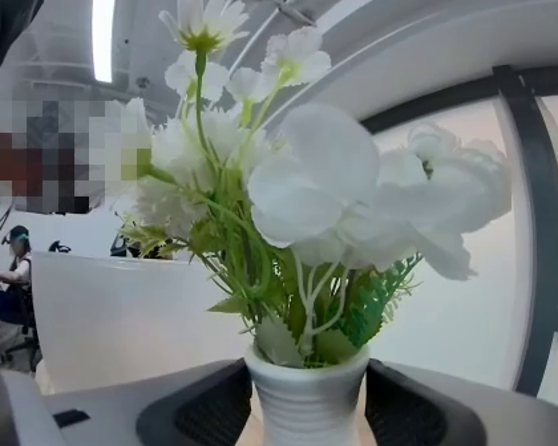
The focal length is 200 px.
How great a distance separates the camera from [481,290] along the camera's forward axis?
0.44 meters

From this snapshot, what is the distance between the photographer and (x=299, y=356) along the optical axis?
0.07 metres

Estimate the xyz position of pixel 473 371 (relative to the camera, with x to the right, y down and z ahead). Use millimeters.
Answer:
(651, 474, 368)

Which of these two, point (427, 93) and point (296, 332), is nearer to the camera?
point (296, 332)

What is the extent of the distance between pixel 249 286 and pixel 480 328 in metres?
0.81

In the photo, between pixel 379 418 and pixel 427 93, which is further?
pixel 427 93

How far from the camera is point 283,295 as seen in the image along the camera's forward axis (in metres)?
0.08

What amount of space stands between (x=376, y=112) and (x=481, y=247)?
2.592 feet

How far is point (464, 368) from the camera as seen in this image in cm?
39.7

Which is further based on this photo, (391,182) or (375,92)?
(375,92)

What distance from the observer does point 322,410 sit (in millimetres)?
60

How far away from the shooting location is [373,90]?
0.79 meters

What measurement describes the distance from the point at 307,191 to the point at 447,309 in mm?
799

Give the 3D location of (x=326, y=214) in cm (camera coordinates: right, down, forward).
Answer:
(1.5, -0.3, 6.4)

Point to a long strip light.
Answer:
(106, 13)

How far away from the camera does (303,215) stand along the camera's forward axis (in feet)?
0.21

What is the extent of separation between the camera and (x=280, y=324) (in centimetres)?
7.7

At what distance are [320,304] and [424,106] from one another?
1.07 meters
